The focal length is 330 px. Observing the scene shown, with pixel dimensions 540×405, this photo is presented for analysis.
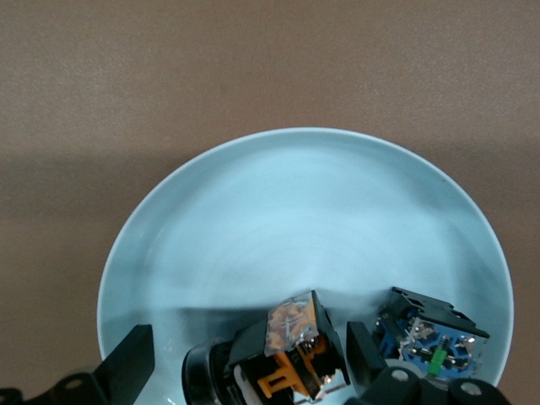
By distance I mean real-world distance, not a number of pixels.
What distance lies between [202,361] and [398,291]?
96 millimetres

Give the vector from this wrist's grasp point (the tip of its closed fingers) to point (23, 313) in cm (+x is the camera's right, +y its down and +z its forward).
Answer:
(-11.7, -0.7, 0.2)

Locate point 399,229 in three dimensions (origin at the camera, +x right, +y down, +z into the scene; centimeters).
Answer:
(6.0, 1.1, 15.3)

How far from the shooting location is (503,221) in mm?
155

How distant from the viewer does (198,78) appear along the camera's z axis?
14.2 centimetres

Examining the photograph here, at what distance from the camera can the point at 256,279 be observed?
0.16 metres

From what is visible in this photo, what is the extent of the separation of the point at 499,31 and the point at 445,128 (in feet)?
0.14

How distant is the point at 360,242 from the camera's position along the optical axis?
0.15 meters

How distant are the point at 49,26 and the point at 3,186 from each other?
75 mm

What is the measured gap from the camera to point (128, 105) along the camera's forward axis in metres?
0.14

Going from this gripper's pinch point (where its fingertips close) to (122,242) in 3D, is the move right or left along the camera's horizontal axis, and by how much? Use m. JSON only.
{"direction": "left", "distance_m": 0.053}

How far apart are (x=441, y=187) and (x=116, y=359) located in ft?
0.47

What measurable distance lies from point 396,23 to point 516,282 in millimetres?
137

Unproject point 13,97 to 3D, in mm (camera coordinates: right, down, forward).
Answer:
(-115, -48, 144)

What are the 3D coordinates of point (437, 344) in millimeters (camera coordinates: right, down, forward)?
(69, 58, 136)

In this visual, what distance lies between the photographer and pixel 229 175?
146 mm

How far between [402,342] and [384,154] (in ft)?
0.26

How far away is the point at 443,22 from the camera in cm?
13.7

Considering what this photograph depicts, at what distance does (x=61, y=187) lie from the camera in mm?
152

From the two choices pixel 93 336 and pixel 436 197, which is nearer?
pixel 436 197

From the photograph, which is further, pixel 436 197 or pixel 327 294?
pixel 327 294

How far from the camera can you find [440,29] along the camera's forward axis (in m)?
0.14

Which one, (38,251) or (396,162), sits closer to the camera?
(396,162)

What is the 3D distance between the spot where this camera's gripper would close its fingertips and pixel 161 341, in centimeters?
4.6
